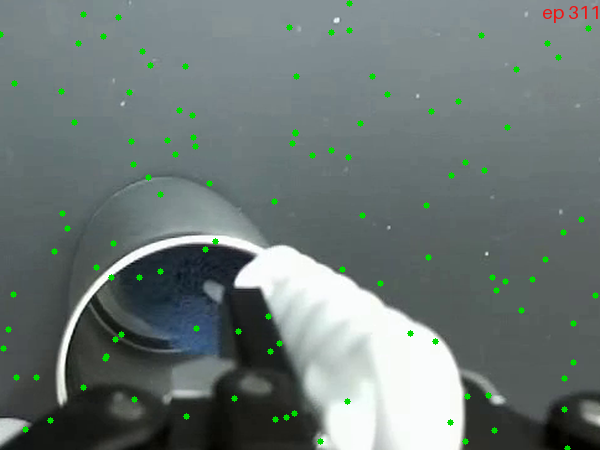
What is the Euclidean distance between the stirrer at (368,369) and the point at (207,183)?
36.3 cm
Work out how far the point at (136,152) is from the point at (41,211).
6.1 cm
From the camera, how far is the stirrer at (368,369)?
14.2 cm
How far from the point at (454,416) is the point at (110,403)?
4.5 cm
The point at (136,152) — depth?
48.8 cm
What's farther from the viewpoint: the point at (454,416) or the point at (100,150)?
the point at (100,150)
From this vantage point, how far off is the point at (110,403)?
11.6 cm
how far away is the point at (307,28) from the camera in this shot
49.8 cm
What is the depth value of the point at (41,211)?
48.2 cm
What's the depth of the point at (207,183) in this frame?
49.7 cm
